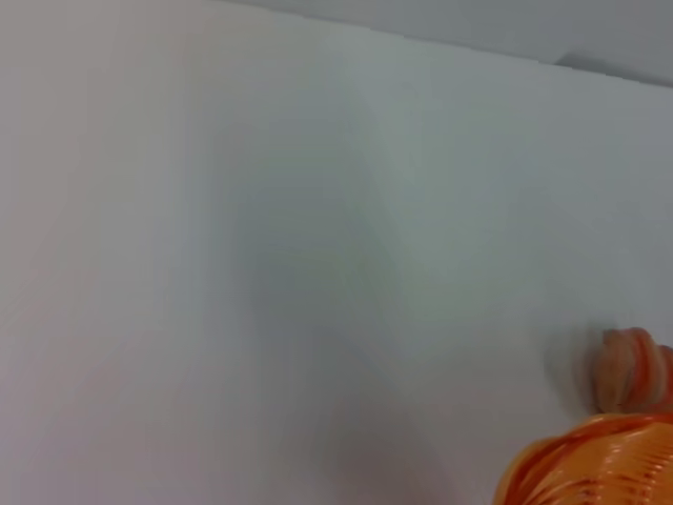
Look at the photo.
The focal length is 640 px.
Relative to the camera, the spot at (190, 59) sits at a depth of 31.1 centimetres.
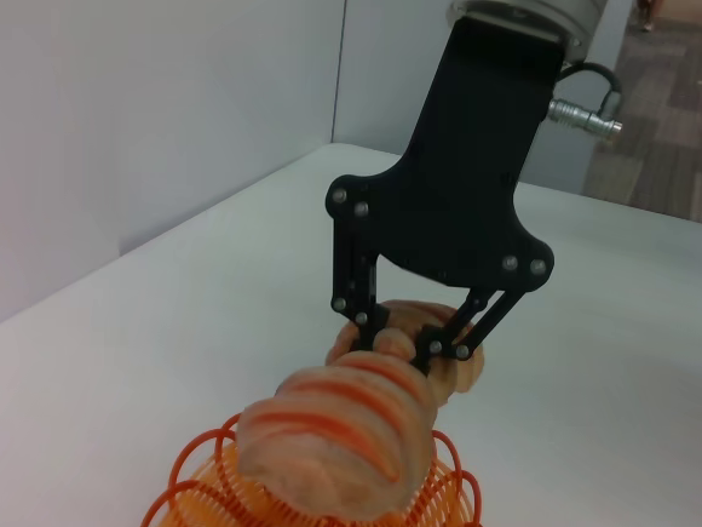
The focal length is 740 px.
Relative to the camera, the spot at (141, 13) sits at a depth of 52.0 centimetres.
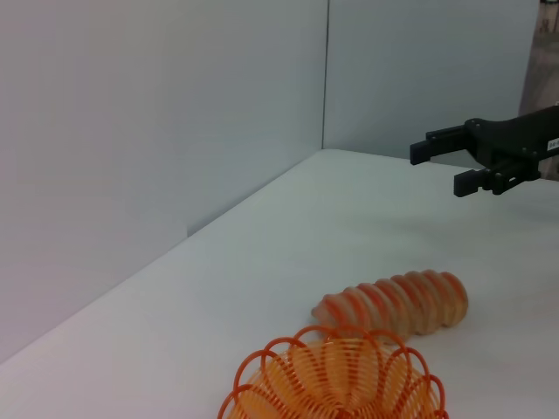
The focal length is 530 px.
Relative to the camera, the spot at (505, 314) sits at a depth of 48.4 centimetres.
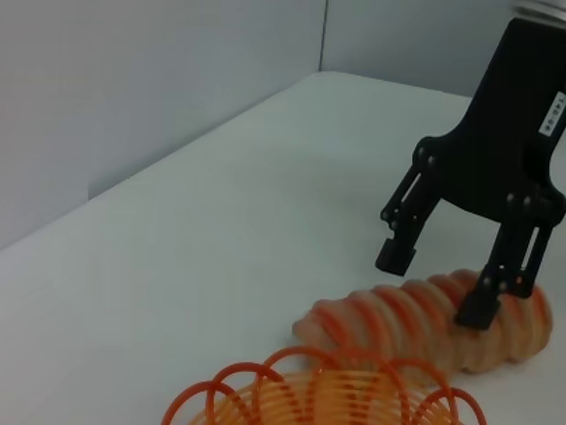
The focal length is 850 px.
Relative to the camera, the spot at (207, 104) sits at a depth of 70.5 centimetres.
